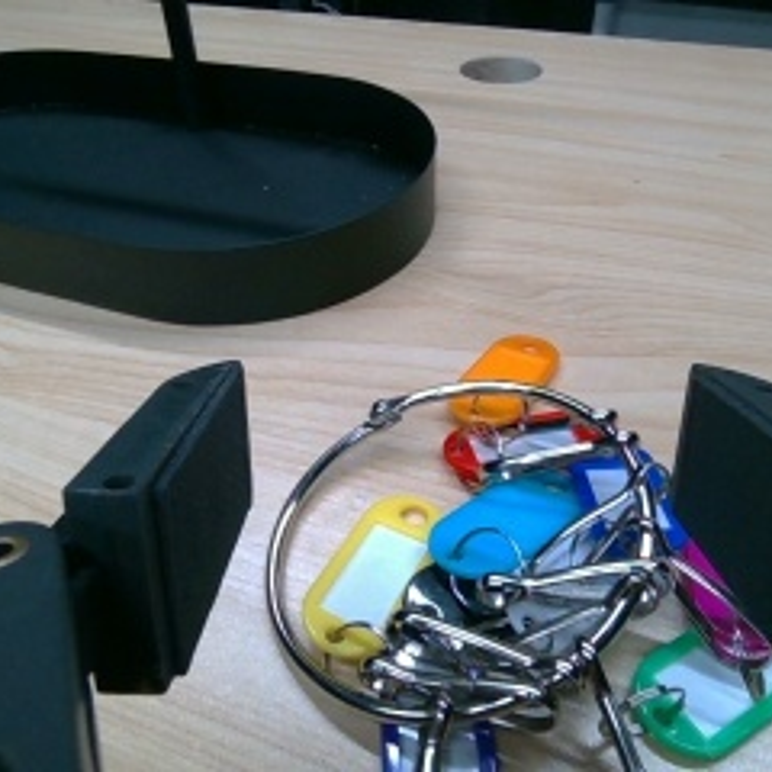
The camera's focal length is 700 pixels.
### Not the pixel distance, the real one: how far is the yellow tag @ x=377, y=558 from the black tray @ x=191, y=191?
Best guess: 21.1 cm.

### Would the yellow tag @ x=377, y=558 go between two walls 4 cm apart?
Yes.

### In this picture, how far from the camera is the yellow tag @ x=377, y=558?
The yellow tag @ x=377, y=558 sits about 16.2 cm away.

